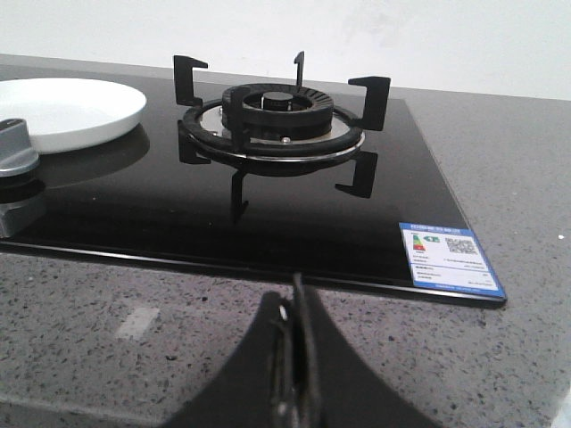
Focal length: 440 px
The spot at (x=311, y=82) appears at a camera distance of 67.7 cm.
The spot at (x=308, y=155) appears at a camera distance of 37.3 cm.
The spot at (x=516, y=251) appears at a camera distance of 28.1 cm.
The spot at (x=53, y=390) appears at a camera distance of 17.0 cm.
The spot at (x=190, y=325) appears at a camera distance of 20.5 cm.
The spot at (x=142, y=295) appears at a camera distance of 22.1 cm.
